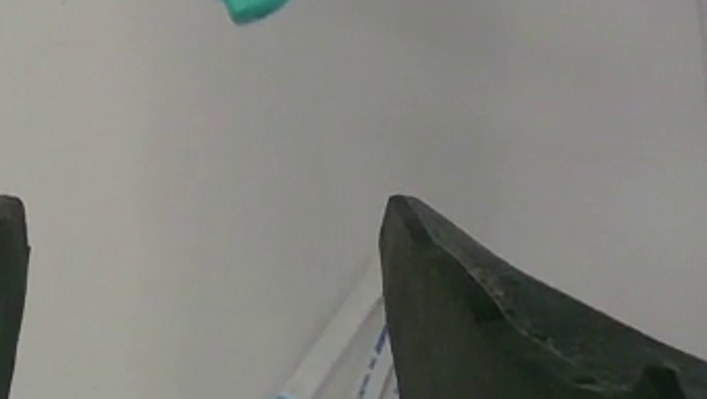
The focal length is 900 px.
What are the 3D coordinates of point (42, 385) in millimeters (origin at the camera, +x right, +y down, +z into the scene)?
(-117, 70, 331)

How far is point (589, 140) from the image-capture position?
21.31 inches

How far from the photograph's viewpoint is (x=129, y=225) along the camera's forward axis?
1.176 feet

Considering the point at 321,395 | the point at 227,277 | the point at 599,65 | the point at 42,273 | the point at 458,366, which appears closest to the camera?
the point at 458,366

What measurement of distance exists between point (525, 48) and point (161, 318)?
0.265 meters

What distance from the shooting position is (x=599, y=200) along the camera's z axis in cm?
54.1

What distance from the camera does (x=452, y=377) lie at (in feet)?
0.371

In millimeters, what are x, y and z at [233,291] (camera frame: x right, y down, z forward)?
(-52, 39, 386)

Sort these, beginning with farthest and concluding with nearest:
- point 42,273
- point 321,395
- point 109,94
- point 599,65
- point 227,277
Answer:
point 599,65 > point 321,395 > point 227,277 > point 109,94 > point 42,273

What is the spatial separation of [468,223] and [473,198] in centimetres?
1.3

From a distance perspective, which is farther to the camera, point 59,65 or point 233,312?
point 233,312

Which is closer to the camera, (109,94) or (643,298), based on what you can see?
(109,94)

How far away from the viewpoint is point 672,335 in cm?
56.9

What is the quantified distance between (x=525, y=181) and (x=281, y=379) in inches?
7.26

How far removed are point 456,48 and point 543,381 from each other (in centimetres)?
41.0

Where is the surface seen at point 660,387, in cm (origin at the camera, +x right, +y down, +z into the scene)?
(2.6, 1.6, 8.3)

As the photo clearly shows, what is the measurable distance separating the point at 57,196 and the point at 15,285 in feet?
0.702

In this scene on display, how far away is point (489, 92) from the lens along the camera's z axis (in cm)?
49.4

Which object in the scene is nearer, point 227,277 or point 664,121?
point 227,277

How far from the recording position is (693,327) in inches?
22.94

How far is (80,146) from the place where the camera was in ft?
1.138

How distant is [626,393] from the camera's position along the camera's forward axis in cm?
8.0

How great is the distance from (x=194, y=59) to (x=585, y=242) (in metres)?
0.258
